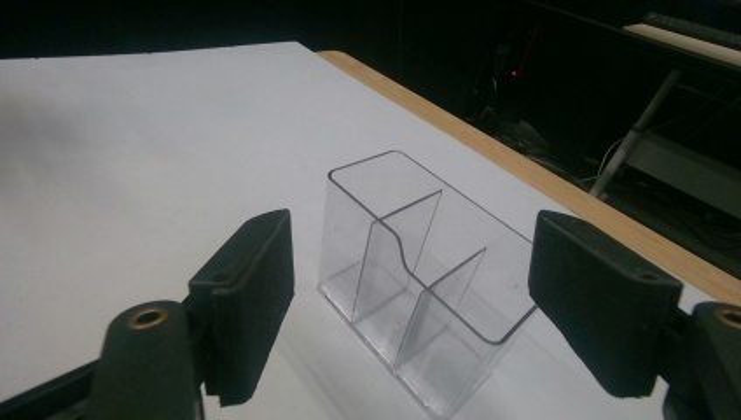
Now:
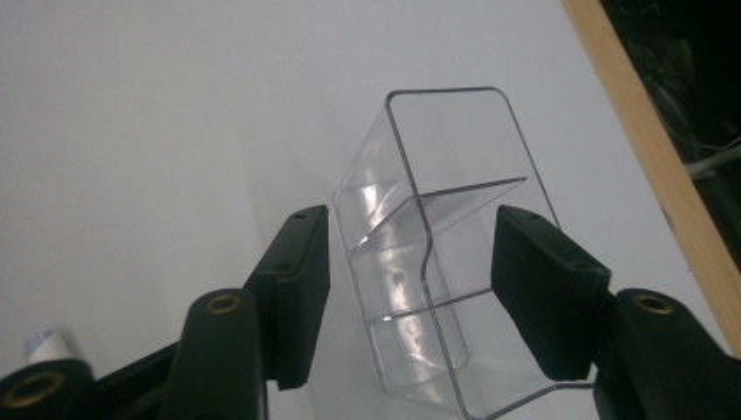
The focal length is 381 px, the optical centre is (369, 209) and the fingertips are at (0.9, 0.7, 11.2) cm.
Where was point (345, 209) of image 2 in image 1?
[334, 293]
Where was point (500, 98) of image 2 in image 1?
[403, 156]
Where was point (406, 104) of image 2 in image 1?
[343, 175]
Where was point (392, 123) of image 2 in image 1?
[340, 187]
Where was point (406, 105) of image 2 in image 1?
[344, 176]
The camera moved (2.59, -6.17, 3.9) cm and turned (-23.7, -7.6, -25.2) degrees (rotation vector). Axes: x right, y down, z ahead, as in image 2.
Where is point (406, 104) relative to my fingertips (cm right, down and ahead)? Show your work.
Match in image 1: (343, 175)
Lens distortion: small
Corrected for the turn = (343, 175) rotated by (23.7, 7.6, 25.2) degrees = (450, 7)
Shift in y = 7 - 104 = -97 px
Pixels from centre = 7 - 209 = -202 px
Depth = (focal length * move down - pixels from centre * move ahead) / shift = (381 * (-6.17) - (-202) * 3.9) / (-97) = (-2350.77 - (-787.8)) / (-97) = -1562.97 / (-97) = 16.1 cm
Right of the camera = (x - centre x) * depth / focal length = (406 - 369) * 16.1 / 381 = 1.6 cm
Down from the camera = (y - centre y) * depth / focal length = (104 - 209) * 16.1 / 381 = -4.4 cm
From the fingertips = (right, down, depth) - fingertips = (1.6, -4.4, 16.1) - (0.9, 0.7, 11.2) = (0.7, -5.1, 4.9) cm
Would closing now pinch that exact spot? no
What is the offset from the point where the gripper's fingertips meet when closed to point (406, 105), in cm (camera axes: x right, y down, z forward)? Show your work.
Match in image 1: (344, 176)
Lens distortion: small
Corrected for the turn = (344, 176) rotated by (23.7, 7.6, 25.2) degrees = (450, 9)
Shift in y = 9 - 105 = -96 px
Pixels from centre = 9 - 209 = -200 px
Depth = (focal length * move down - pixels from centre * move ahead) / shift = (381 * (-6.17) - (-200) * 3.9) / (-96) = (-2350.77 - (-780)) / (-96) = -1570.77 / (-96) = 16.4 cm
Right of the camera = (x - centre x) * depth / focal length = (406 - 369) * 16.4 / 381 = 1.6 cm
Down from the camera = (y - centre y) * depth / focal length = (105 - 209) * 16.4 / 381 = -4.5 cm
From the fingertips = (right, down, depth) - fingertips = (1.6, -4.5, 16.4) - (0.9, 0.7, 11.2) = (0.7, -5.2, 5.2) cm
Would closing now pinch that exact spot? no
